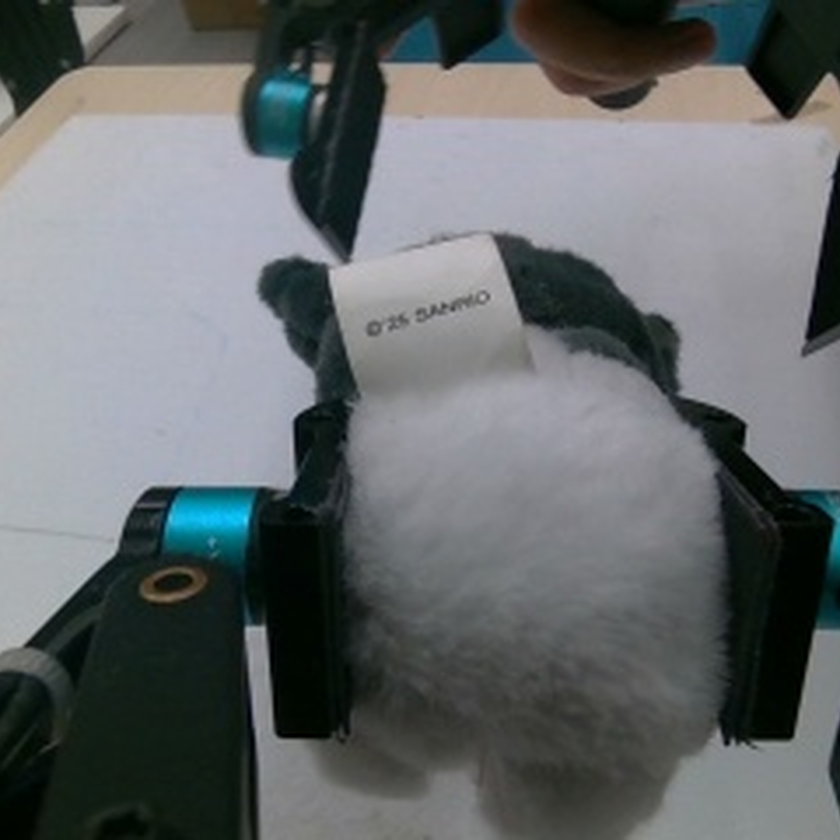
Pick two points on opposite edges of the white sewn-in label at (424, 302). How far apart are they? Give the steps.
Real size ≈ 1.8 cm
Edge pixels: (412, 249), (444, 382)
Size in pixels = √((444 − 412)² + (382 − 249)²) = 137 px
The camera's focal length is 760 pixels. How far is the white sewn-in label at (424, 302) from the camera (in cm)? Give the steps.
Depth = focal length × real size ÷ size in pixels = 760 × 1.8 ÷ 137 = 10.0 cm
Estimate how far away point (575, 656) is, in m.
0.08
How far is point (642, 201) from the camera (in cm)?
41.3
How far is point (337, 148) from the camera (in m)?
0.14
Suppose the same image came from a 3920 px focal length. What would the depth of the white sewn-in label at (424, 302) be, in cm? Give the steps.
Depth = focal length × real size ÷ size in pixels = 3920 × 1.8 ÷ 137 = 51.5 cm
